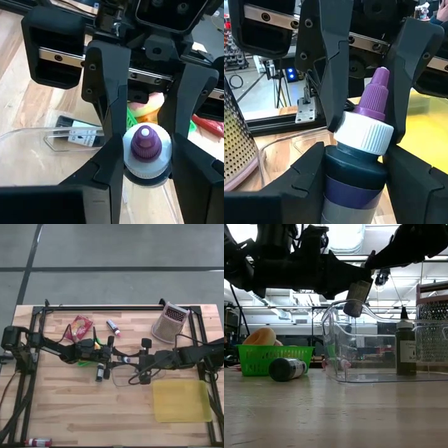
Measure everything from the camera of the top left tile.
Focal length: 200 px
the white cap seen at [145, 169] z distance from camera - 9.8 cm
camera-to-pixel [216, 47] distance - 297.6 cm
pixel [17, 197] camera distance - 3.6 cm
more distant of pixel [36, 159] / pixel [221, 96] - Pixel [36, 159]
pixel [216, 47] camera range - 299.5 cm
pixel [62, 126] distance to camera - 30.2 cm
